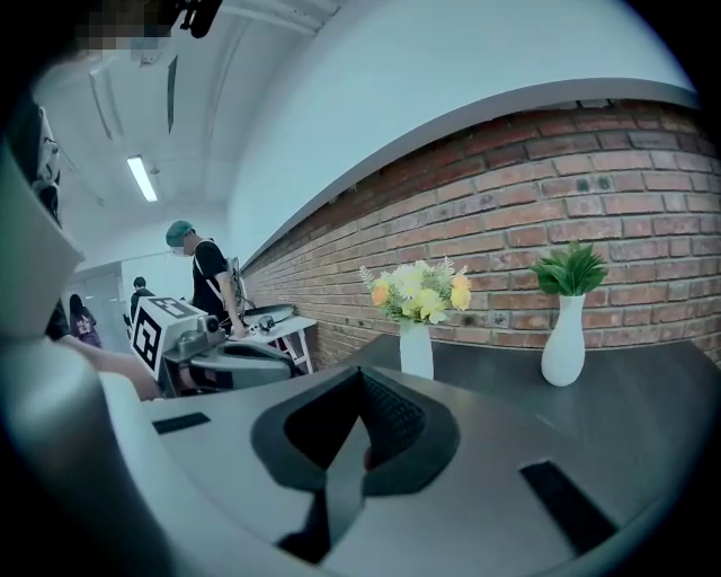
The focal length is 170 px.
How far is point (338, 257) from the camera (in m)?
0.895
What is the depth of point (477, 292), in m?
0.469
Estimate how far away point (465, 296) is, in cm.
27.4
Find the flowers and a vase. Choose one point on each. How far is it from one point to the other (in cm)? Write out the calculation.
Flowers: at (420, 291), depth ≈ 29.2 cm
Vase: at (416, 351), depth ≈ 33.5 cm
Difference in the image plane ≈ 12.9 cm
Depth difference = 33.5 - 29.2 = 4.3 cm
Distance = √(difference in the image plane² + depth difference²) = √(12.9² + 4.3²) = 13.6 cm
